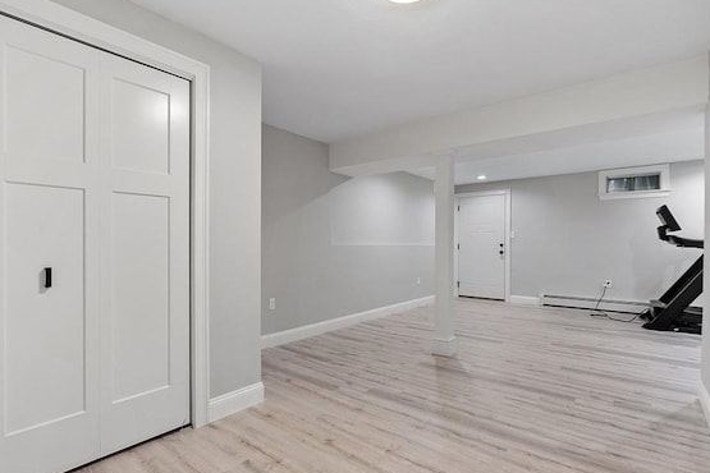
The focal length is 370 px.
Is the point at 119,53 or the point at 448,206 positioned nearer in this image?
the point at 119,53

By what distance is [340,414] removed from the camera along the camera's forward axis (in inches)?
91.3

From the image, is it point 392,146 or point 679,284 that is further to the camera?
point 679,284

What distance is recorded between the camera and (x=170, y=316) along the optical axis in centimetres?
206

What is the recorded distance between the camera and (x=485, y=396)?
2.61 metres

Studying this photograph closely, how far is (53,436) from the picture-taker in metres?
1.63

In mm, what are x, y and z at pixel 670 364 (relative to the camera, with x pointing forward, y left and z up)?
(3287, -2810, -1147)

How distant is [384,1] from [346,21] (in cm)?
26

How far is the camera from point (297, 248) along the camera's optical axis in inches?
167

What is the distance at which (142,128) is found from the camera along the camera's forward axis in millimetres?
1961

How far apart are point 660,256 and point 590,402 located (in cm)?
437

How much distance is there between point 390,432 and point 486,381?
1164 mm

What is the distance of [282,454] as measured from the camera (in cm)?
186

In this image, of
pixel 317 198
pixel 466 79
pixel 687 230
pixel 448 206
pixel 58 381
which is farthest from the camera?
pixel 687 230

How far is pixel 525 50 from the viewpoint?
2.38 metres

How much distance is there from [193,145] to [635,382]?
362cm

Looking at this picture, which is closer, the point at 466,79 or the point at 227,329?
the point at 227,329

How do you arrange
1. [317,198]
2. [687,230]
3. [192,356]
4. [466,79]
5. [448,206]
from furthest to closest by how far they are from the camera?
[687,230] → [317,198] → [448,206] → [466,79] → [192,356]

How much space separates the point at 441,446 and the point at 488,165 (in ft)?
15.0

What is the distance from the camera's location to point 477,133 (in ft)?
11.0

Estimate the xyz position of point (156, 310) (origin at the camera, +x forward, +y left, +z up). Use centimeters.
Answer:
(200, 110, -41)

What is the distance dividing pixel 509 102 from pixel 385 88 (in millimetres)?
1097

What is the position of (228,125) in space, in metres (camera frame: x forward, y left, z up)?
(2.31, 0.80, 0.70)
